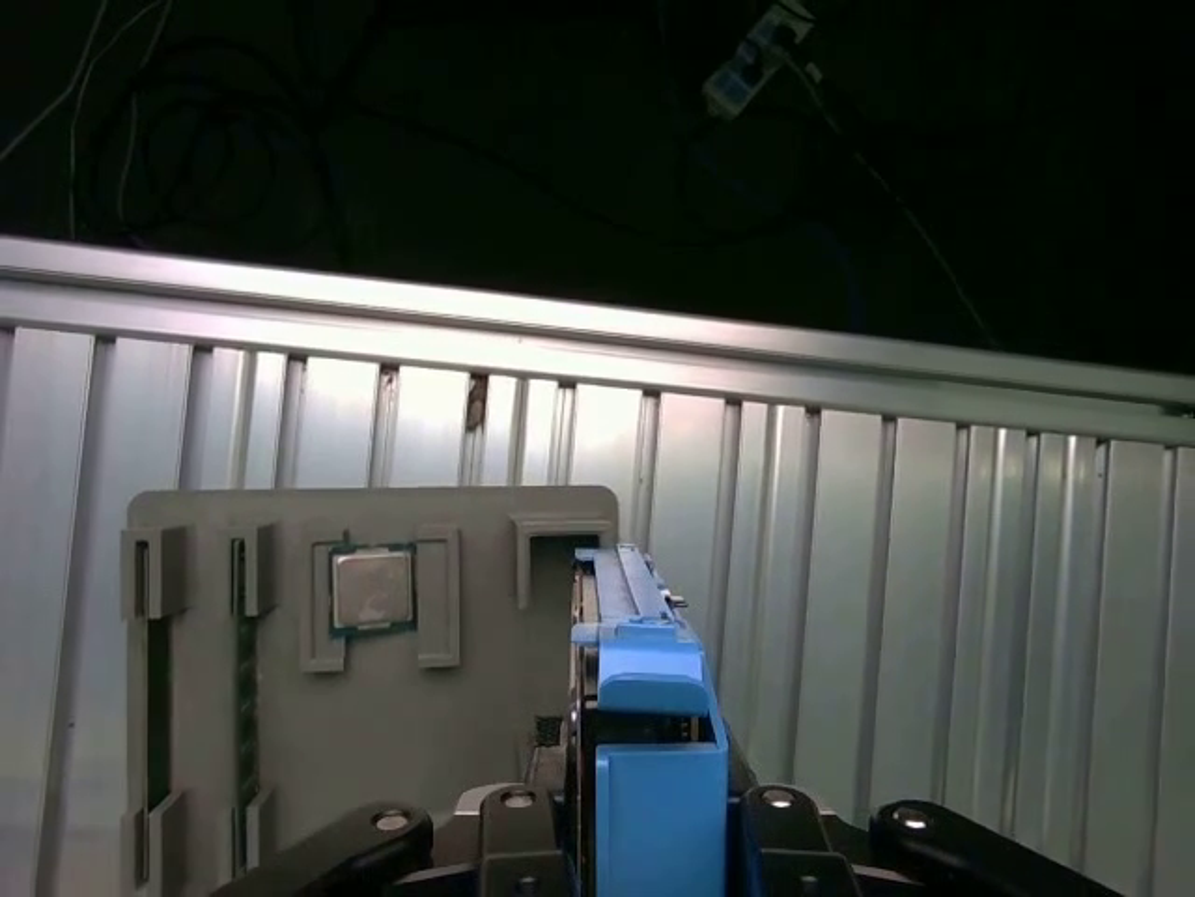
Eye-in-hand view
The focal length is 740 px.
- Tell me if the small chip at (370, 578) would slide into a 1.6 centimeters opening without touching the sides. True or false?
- False.
